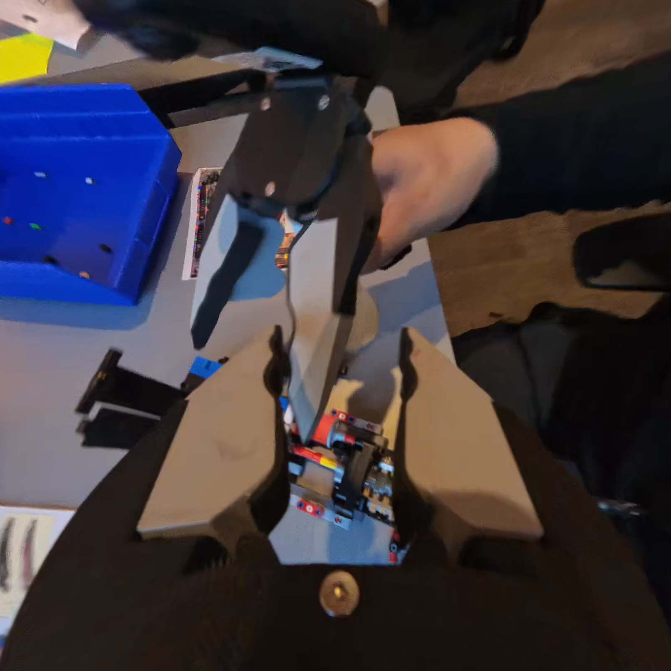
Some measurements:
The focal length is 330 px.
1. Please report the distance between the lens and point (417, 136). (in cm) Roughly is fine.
About 20 centimetres.
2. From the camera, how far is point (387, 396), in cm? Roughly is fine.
About 31 centimetres.
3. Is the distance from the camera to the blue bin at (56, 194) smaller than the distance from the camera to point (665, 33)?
Yes.
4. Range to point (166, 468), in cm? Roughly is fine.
About 7 centimetres.
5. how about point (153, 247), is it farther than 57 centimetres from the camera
No.
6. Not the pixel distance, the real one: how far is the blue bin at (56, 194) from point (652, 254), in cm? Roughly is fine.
About 71 centimetres.
